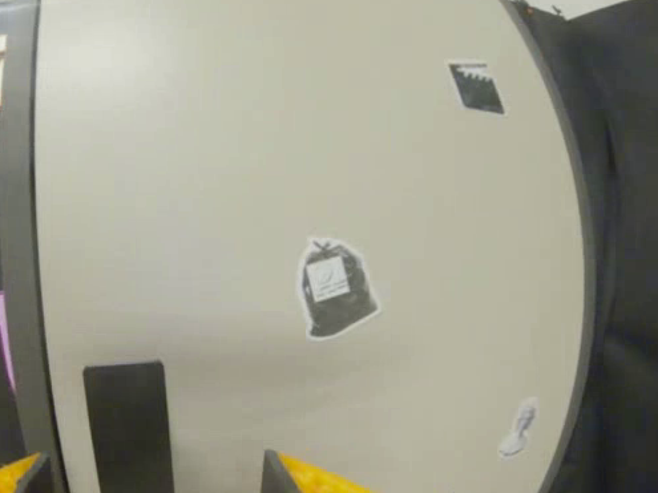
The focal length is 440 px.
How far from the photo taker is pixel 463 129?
24.7 centimetres

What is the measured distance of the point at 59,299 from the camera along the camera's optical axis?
0.151m

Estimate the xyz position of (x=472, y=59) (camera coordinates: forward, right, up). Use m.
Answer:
(0.264, 0.112, 0.144)

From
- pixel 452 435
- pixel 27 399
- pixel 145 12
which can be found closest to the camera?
pixel 27 399

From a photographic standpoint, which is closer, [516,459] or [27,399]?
[27,399]

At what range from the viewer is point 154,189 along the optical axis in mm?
172

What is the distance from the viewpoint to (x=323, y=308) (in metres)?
0.199

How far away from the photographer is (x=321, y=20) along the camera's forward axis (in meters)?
0.219

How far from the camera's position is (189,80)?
0.603ft

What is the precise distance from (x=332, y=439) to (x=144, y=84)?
0.704ft

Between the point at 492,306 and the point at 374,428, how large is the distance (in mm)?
104

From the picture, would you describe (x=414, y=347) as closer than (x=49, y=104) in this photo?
No

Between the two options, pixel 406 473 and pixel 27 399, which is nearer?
pixel 27 399

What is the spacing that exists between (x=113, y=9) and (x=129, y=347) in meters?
0.193

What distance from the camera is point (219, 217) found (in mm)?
183

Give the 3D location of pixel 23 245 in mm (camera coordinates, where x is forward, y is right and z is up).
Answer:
(145, -122, 3)

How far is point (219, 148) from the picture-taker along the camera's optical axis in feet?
0.610

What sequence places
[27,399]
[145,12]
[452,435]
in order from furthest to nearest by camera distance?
[452,435], [145,12], [27,399]

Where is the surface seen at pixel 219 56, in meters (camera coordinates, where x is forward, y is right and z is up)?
(0.192, -0.045, 0.108)

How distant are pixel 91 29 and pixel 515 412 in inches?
13.99

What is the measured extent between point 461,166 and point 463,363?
0.404ft

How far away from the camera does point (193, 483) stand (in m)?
0.168

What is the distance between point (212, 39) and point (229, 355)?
6.89 inches
